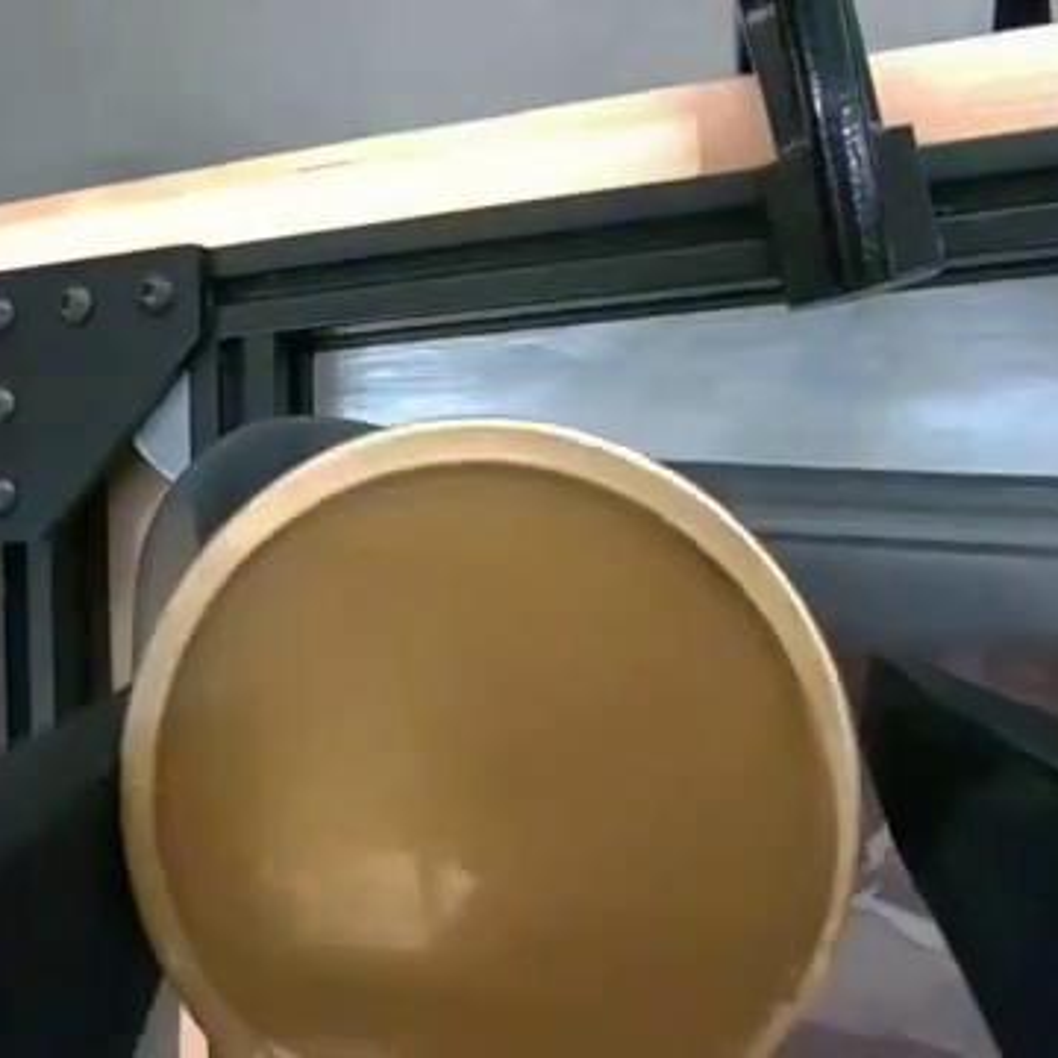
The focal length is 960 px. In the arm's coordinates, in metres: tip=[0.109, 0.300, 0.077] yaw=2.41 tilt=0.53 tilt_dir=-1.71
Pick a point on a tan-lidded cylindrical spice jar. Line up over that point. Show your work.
Tan-lidded cylindrical spice jar: pixel (492, 733)
Spot straight below the gripper: (556, 703)
Gap right in the picture ≈ 0.000 m
Gap up in the picture ≈ 0.000 m
Picture right, in the arm's axes = (cos(yaw), sin(yaw)) = (cos(2.41), sin(2.41)) = (-0.744, 0.668)
Picture up, in the arm's axes = (-sin(yaw), cos(yaw)) = (-0.668, -0.744)
Move = gap right * picture right + gap up * picture up = 0.000 * (-0.744, 0.668) + 0.000 * (-0.668, -0.744) = (0.000, 0.000) m
Goal = tip + move = (0.109, 0.300) + (0.000, 0.000) = (0.109, 0.300) m
Length of the move = sqrt(0.000^2 + 0.000^2) = 0.000 m
Already lined up (within 0.02 m)? 0.000 < 0.02, so yes
